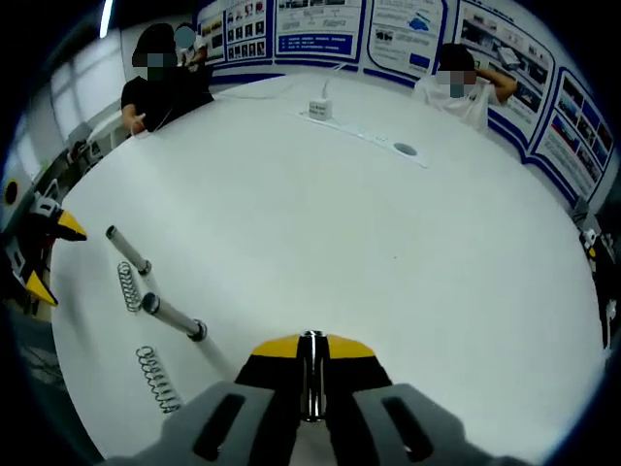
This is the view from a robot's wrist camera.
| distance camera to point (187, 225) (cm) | 17.8 |
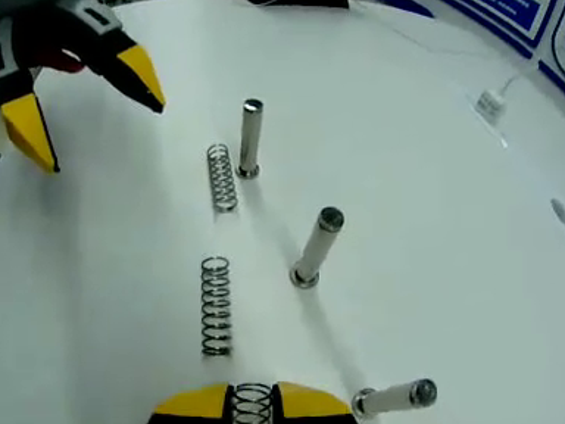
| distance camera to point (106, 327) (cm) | 14.0 |
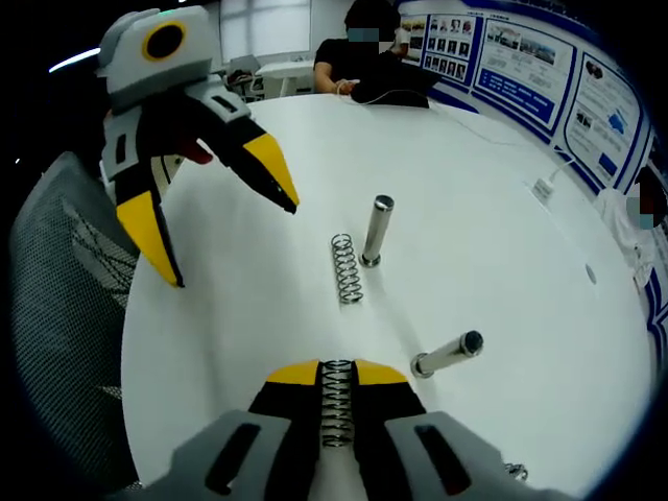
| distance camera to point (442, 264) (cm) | 16.8 |
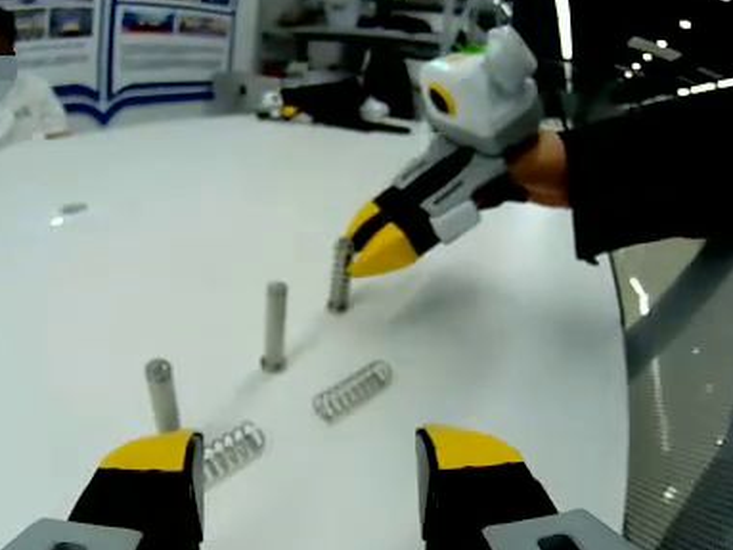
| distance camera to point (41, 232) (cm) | 33.3 |
